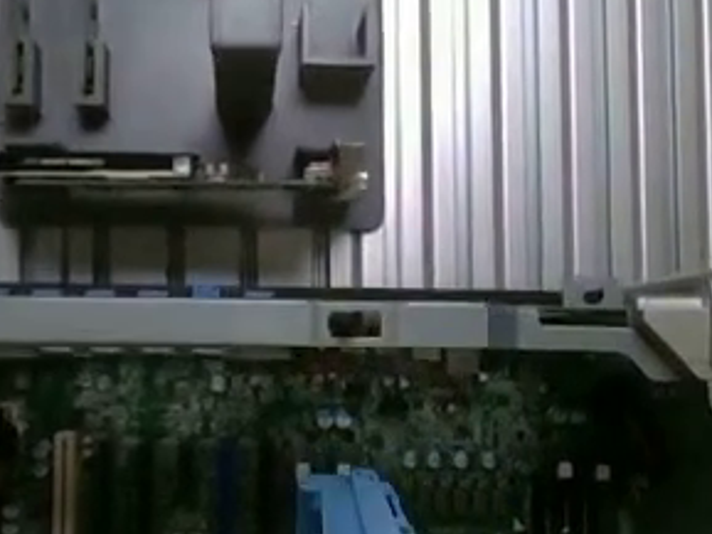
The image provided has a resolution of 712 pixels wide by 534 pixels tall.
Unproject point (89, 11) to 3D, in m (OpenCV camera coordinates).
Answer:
(-0.142, -0.136, 0.517)

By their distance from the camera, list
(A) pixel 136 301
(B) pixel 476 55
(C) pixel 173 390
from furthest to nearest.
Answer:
(B) pixel 476 55
(C) pixel 173 390
(A) pixel 136 301

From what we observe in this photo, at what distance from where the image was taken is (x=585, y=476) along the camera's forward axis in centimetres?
51.3

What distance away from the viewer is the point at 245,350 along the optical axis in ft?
1.346

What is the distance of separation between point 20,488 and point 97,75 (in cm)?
21.5

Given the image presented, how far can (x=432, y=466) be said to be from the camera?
504 millimetres

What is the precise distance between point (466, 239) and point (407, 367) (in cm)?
8.1

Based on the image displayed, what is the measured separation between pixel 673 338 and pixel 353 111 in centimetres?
22.7

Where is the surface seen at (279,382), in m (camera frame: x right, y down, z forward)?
(-0.040, 0.061, 0.504)

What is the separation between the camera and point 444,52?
548 millimetres

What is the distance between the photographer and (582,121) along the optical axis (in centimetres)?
55.3

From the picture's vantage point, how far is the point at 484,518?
0.510 metres

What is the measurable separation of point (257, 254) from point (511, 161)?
5.91 inches

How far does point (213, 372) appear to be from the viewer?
0.501 meters

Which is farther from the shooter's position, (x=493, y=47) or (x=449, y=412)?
(x=493, y=47)

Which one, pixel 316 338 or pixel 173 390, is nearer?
pixel 316 338

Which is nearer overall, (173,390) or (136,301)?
(136,301)

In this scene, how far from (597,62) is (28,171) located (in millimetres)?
317

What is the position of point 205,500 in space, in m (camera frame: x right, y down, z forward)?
(-0.078, 0.121, 0.493)

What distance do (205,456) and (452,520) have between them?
0.439 ft

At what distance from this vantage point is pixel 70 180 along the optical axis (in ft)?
1.451

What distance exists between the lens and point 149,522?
48.7 cm

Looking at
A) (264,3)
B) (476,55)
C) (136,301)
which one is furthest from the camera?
(476,55)
